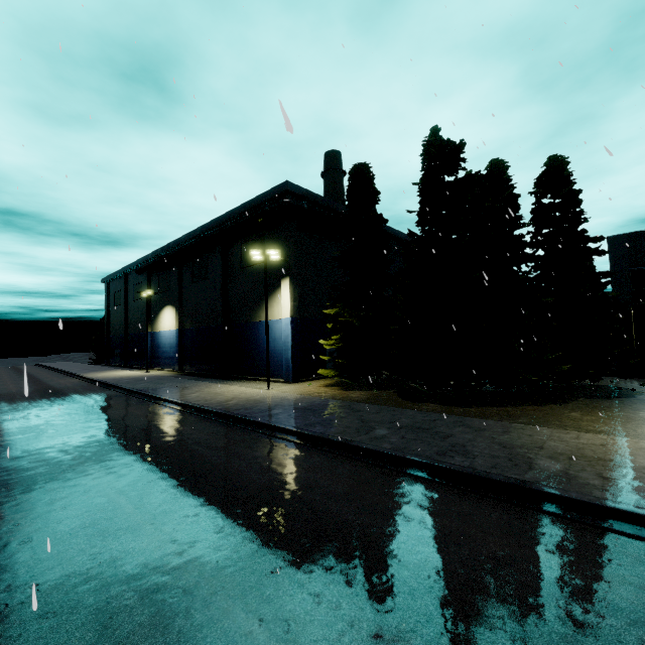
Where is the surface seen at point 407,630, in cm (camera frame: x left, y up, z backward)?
(-104, -375, -393)

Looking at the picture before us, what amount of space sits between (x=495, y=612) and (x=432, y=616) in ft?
2.66

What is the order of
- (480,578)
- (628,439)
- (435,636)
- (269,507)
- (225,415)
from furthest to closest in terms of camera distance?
1. (225,415)
2. (628,439)
3. (269,507)
4. (480,578)
5. (435,636)

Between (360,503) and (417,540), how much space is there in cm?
158

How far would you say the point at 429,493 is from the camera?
7305mm

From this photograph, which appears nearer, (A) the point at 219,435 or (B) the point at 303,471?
(B) the point at 303,471

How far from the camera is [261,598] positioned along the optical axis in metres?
4.50

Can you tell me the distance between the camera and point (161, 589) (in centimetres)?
473

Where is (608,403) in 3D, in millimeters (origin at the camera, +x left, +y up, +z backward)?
(-13282, -3771, -14992)

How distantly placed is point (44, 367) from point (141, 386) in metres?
47.2

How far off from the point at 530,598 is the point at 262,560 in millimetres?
3892

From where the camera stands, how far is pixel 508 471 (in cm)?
771

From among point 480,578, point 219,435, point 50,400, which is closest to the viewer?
point 480,578

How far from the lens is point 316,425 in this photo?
12.3m

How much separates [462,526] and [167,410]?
620 inches

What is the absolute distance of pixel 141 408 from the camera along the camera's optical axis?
1809 centimetres

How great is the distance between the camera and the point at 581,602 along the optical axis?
4.25 m

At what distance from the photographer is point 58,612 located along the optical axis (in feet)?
14.4

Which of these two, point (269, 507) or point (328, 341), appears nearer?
point (269, 507)

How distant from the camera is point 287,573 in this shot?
16.2 feet

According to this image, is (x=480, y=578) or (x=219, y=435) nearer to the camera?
(x=480, y=578)

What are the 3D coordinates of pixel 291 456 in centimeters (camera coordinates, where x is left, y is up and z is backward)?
(95, -412, -995)

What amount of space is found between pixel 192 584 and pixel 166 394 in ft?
60.0
